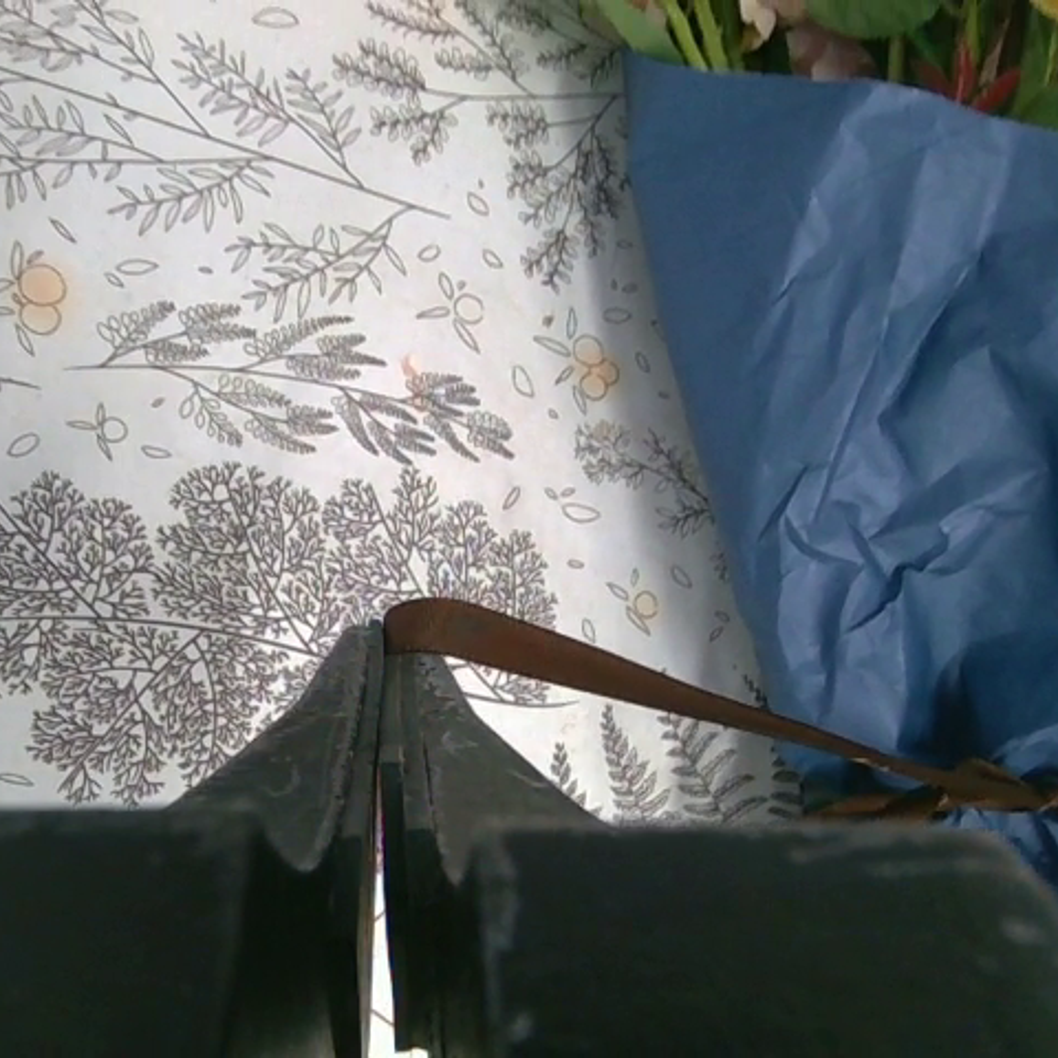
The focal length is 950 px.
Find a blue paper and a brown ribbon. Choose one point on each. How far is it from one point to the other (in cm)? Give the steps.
Blue paper: pixel (1003, 362), depth ≈ 20.1 cm
Brown ribbon: pixel (1003, 792), depth ≈ 23.3 cm
Offset across the image ≈ 10.3 cm
Depth offset = 23.3 - 20.1 = 3.2 cm
Distance = √(offset across the image² + depth offset²) = √(10.3² + 3.2²) = 10.8 cm
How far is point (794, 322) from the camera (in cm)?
21.3
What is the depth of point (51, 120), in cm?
22.0
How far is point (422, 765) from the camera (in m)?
0.090
